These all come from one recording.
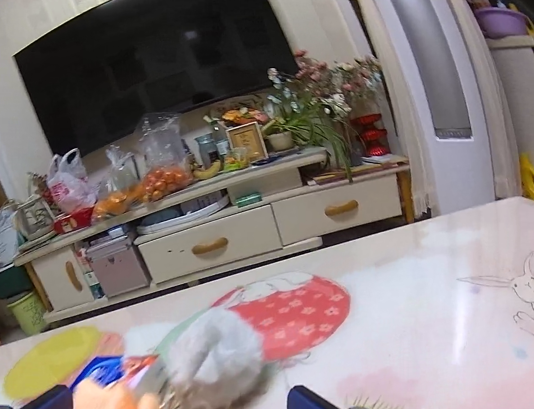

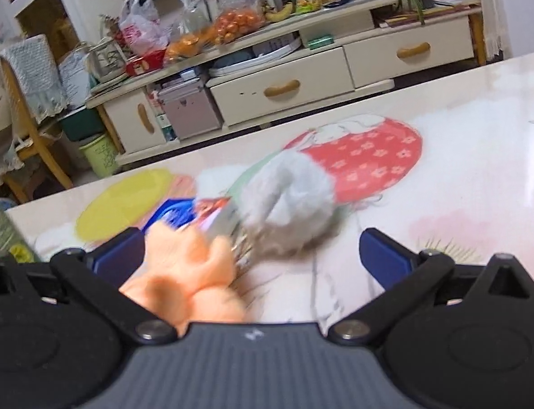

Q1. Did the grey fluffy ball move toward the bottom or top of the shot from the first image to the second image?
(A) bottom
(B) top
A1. B

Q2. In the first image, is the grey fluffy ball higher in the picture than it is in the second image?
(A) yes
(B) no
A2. B

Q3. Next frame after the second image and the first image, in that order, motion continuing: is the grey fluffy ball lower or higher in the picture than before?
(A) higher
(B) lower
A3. B

